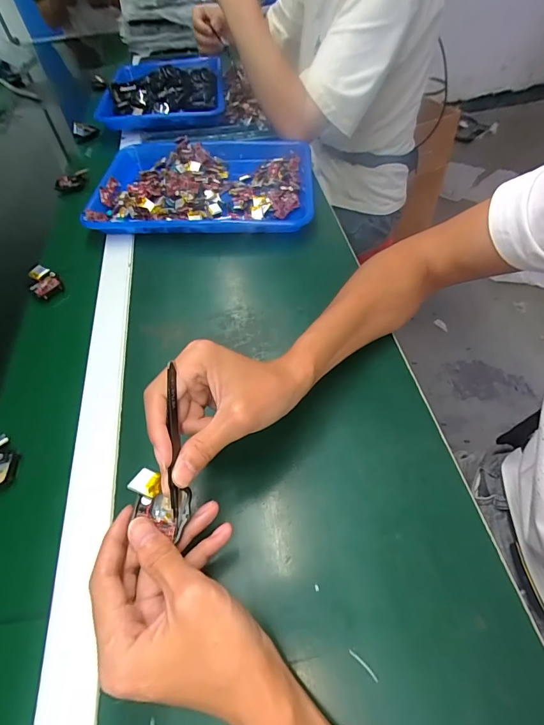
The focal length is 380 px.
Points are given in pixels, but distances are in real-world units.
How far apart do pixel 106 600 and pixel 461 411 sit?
1115mm

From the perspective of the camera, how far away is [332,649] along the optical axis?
25.8 centimetres

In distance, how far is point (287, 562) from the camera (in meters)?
0.291

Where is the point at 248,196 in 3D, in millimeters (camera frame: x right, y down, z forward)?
(-36, -254, 576)

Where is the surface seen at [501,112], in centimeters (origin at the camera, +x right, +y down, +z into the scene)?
(130.2, -141.8, 213.2)

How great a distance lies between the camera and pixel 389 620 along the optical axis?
0.266 meters

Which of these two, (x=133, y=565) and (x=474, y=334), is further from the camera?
(x=474, y=334)

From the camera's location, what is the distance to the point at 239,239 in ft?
1.778

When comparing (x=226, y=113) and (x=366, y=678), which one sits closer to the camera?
(x=366, y=678)

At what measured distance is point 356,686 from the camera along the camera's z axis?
246mm

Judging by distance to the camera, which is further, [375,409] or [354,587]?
[375,409]

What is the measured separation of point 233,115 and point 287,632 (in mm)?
828

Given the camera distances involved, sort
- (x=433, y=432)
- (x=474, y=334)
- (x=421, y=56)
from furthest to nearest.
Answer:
(x=474, y=334)
(x=421, y=56)
(x=433, y=432)

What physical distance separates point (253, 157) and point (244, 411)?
1.828ft

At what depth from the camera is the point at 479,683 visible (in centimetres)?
24.5

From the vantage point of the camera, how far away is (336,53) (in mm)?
608

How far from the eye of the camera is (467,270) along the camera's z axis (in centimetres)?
37.6

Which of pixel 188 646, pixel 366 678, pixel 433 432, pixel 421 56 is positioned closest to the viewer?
pixel 188 646

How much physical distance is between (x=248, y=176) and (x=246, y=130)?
0.200 m

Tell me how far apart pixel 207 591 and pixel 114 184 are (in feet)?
1.979

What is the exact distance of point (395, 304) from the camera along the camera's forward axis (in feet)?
1.266

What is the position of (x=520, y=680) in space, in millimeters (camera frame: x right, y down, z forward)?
(163, 209, 247)

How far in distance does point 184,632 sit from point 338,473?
6.73 inches
